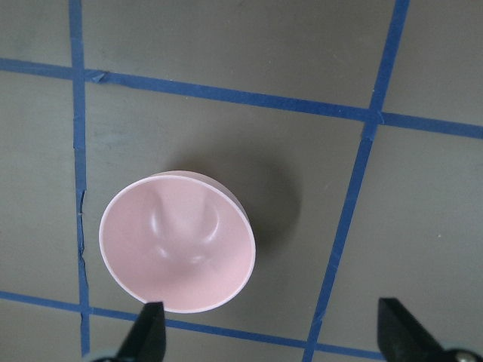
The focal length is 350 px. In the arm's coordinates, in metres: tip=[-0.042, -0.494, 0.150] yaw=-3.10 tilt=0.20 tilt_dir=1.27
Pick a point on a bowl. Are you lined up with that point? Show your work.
Bowl: pixel (176, 241)
Where the gripper would land: (269, 198)
Error right in the picture ≈ -0.085 m
Error up in the picture ≈ -0.043 m
Picture right, in the arm's axes = (cos(yaw), sin(yaw)) = (cos(-3.10), sin(-3.10)) = (-0.999, -0.042)
Picture up, in the arm's axes = (-sin(yaw), cos(yaw)) = (0.042, -0.999)
Move = error right × picture right + error up × picture up = -0.085 × (-0.999, -0.042) + (-0.043) × (0.042, -0.999) = (0.083, 0.047) m
Goal = tip + move = (-0.042, -0.494) + (0.083, 0.047) = (0.041, -0.447) m
Distance to move = √(0.083² + 0.047²) = 0.095 m
Lined up (within 0.02 m)? 0.095 ≥ 0.02, so no
